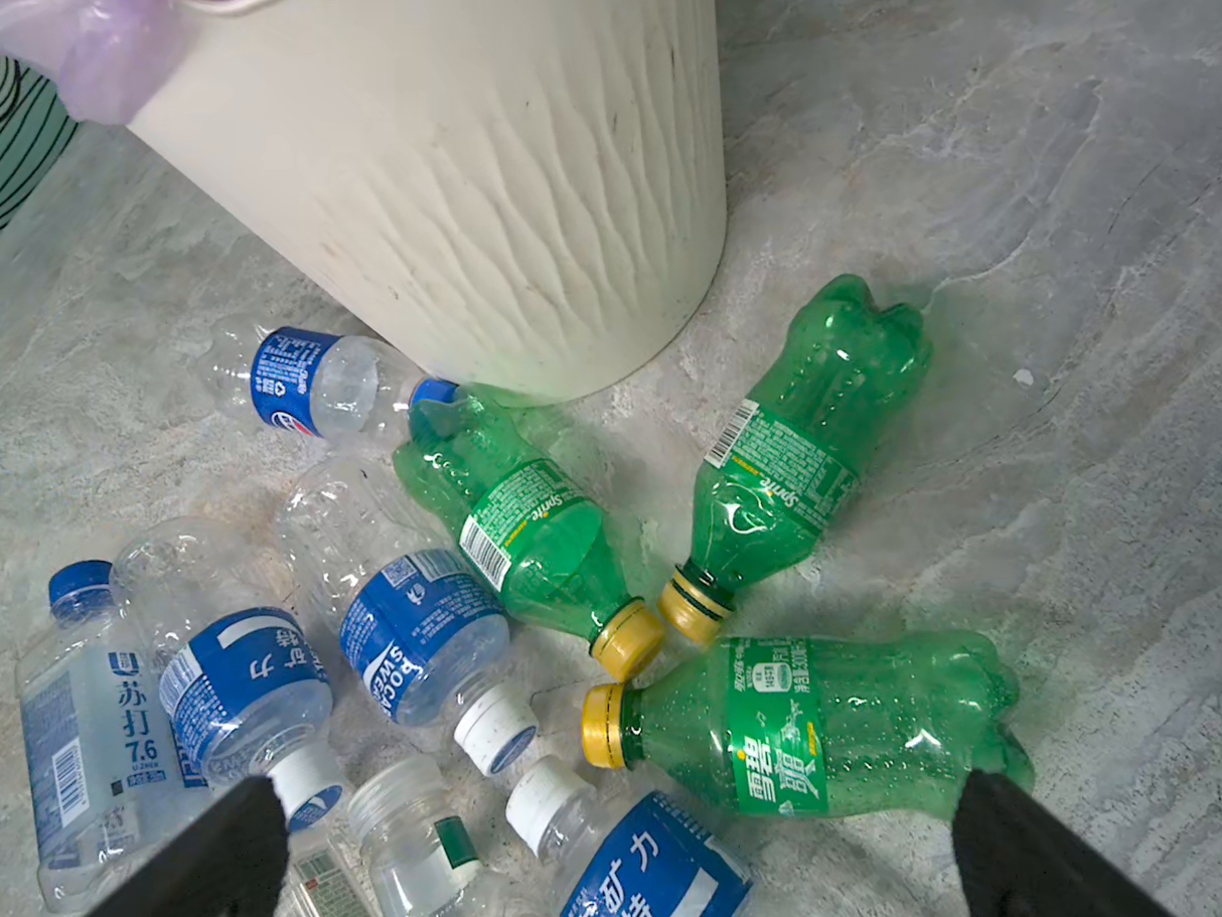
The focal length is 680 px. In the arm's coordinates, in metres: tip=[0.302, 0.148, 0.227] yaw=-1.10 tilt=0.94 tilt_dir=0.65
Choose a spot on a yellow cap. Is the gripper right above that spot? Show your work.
Yellow cap: pixel (604, 698)
Going straight down, the gripper lands at: (720, 793)
Error right in the picture ≈ -0.045 m
Error up in the picture ≈ 0.032 m
Picture right, in the arm's axes = (cos(yaw), sin(yaw)) = (cos(-1.10), sin(-1.10)) = (0.454, -0.891)
Picture up, in the arm's axes = (-sin(yaw), cos(yaw)) = (0.891, 0.454)
Move = error right × picture right + error up × picture up = -0.045 × (0.454, -0.891) + 0.032 × (0.891, 0.454) = (0.008, 0.055) m
Target = tip + move = (0.302, 0.148) + (0.008, 0.055) = (0.310, 0.203) m
Distance to move = √(0.008² + 0.055²) = 0.056 m
Lined up (within 0.02 m)? 0.056 ≥ 0.02, so no
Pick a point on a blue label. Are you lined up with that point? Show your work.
Blue label: pixel (658, 895)
Going straight down, the gripper lands at: (720, 793)
Error right in the picture ≈ -0.023 m
Error up in the picture ≈ -0.029 m
Picture right, in the arm's axes = (cos(yaw), sin(yaw)) = (cos(-1.10), sin(-1.10)) = (0.454, -0.891)
Picture up, in the arm's axes = (-sin(yaw), cos(yaw)) = (0.891, 0.454)
Move = error right × picture right + error up × picture up = -0.023 × (0.454, -0.891) + (-0.029) × (0.891, 0.454) = (-0.036, 0.007) m
Target = tip + move = (0.302, 0.148) + (-0.036, 0.007) = (0.266, 0.155) m
Distance to move = √((-0.036)² + 0.007²) = 0.037 m
Lined up (within 0.02 m)? 0.037 ≥ 0.02, so no
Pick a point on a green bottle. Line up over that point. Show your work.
Green bottle: pixel (785, 463)
Going straight down, the gripper lands at: (720, 793)
Error right in the picture ≈ 0.036 m
Error up in the picture ≈ 0.112 m
Picture right, in the arm's axes = (cos(yaw), sin(yaw)) = (cos(-1.10), sin(-1.10)) = (0.454, -0.891)
Picture up, in the arm's axes = (-sin(yaw), cos(yaw)) = (0.891, 0.454)
Move = error right × picture right + error up × picture up = 0.036 × (0.454, -0.891) + 0.112 × (0.891, 0.454) = (0.116, 0.019) m
Target = tip + move = (0.302, 0.148) + (0.116, 0.019) = (0.418, 0.167) m
Distance to move = √(0.116² + 0.019²) = 0.118 m
Lined up to begin with (within 0.02 m)? 0.118 ≥ 0.02, so no
